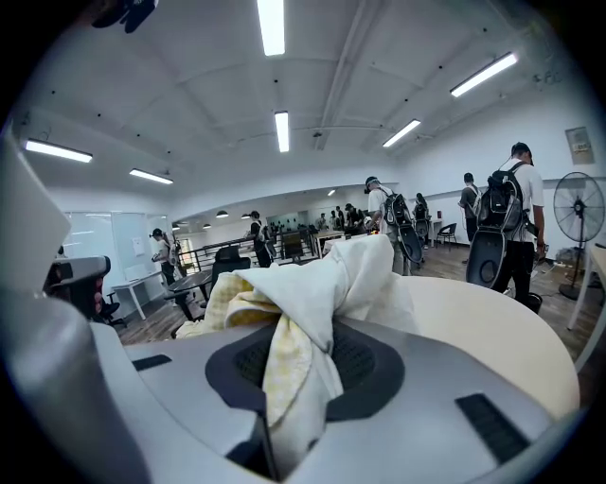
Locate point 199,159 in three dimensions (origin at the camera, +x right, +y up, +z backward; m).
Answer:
(-3.722, 3.123, -3.935)

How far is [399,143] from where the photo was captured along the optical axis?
4053 millimetres

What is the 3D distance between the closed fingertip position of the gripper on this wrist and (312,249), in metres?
5.697

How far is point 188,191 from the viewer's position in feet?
14.823

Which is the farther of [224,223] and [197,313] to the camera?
[224,223]

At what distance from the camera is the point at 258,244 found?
3.813 m

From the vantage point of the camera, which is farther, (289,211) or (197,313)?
(289,211)

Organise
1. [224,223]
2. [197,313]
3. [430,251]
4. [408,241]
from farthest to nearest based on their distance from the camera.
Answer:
[224,223]
[430,251]
[197,313]
[408,241]

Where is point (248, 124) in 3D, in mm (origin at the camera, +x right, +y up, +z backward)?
(-1526, 3385, -3072)

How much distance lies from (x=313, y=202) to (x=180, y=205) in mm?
5733

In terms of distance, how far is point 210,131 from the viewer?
2.925 metres

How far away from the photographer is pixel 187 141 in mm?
2911

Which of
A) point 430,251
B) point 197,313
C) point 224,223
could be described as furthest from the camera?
point 224,223

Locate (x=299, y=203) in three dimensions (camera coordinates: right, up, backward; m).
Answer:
(-0.197, 1.975, -6.359)

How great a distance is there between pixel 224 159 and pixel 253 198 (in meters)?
1.937

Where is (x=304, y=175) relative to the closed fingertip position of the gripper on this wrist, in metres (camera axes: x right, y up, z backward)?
(0.023, 2.684, -4.808)

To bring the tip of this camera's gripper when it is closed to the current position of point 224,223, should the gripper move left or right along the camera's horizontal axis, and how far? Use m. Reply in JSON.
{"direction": "left", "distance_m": 3.690}

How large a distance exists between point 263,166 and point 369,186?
13.709ft

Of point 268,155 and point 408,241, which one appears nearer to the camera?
point 408,241

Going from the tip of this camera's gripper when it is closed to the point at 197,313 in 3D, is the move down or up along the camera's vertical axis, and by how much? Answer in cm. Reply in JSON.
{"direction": "down", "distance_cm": 123.8}

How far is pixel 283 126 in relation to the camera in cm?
228.5

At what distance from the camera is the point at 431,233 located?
13.081 ft

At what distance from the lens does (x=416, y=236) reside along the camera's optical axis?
164.4cm

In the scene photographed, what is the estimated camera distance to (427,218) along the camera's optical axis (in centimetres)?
358.5

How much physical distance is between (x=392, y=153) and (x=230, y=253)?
267.82 inches

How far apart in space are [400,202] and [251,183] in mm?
4805

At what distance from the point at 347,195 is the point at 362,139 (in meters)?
2.628
